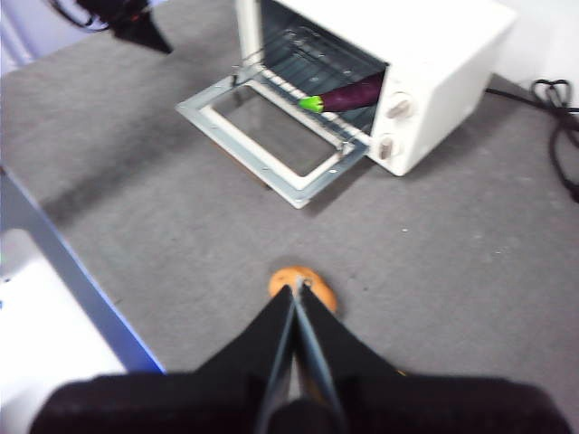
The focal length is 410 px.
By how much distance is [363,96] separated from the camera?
601mm

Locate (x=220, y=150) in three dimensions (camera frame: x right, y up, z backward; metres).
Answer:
(-0.128, 0.109, -0.684)

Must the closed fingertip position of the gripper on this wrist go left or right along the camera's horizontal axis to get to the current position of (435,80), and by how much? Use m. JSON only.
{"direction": "right", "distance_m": 0.163}

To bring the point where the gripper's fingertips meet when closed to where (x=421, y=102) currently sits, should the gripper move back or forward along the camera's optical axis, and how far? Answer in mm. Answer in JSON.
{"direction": "forward", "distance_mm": 374}

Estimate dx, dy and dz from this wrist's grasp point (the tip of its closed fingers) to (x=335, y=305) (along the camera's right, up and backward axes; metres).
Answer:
(0.048, -0.087, -0.378)

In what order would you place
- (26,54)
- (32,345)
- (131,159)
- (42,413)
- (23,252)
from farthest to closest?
1. (26,54)
2. (131,159)
3. (23,252)
4. (32,345)
5. (42,413)

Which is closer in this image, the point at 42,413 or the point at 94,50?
the point at 42,413

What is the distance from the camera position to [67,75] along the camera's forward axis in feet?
2.534

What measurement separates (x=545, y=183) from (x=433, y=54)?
1.035ft

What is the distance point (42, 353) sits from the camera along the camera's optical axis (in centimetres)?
50.3

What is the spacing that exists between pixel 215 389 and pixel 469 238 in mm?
608

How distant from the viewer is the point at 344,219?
61.7 centimetres

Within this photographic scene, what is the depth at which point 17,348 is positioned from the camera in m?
0.504

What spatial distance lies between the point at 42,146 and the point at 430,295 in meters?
0.653

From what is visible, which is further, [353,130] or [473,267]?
[353,130]

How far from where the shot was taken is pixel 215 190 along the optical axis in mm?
640

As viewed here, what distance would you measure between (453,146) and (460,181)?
0.074 metres

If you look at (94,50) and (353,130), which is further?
(94,50)

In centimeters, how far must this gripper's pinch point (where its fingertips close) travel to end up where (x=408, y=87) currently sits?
43.7

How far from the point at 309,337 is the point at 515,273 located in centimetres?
56.7

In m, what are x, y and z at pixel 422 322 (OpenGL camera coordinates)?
(0.163, -0.139, -0.533)

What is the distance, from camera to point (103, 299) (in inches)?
21.44

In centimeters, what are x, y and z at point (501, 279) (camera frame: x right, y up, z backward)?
(28.3, -8.9, -56.7)

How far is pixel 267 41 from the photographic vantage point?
711 millimetres

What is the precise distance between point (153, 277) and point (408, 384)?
548 mm

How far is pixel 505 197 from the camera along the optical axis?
643mm

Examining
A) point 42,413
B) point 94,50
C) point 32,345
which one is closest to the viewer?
point 42,413
